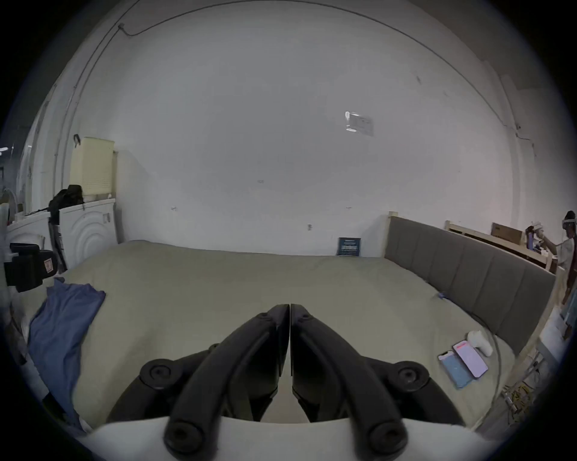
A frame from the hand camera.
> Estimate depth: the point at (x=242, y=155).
I'd say 0.996 m.
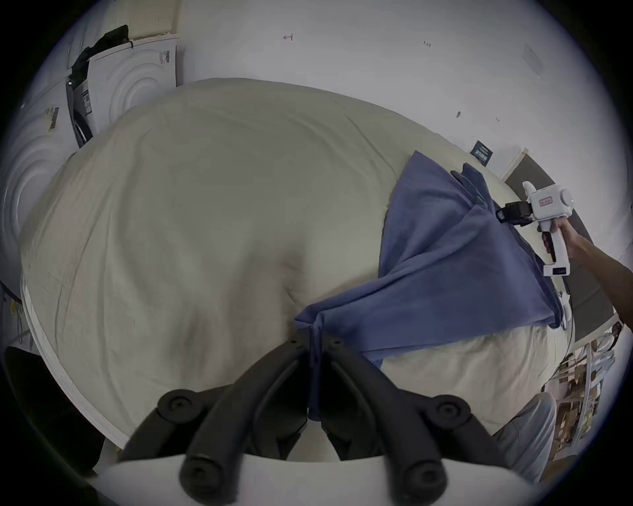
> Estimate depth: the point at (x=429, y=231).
I'd say 0.188 m.
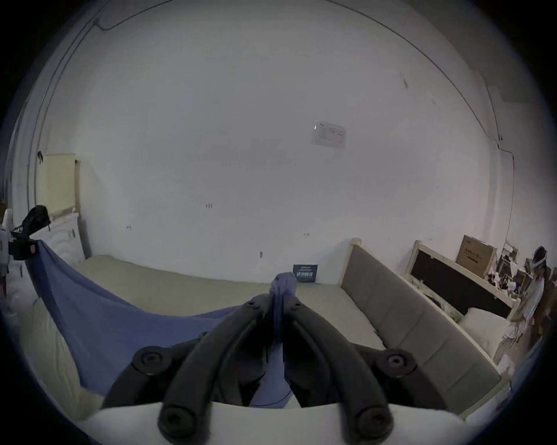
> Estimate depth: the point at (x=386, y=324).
I'd say 0.553 m.
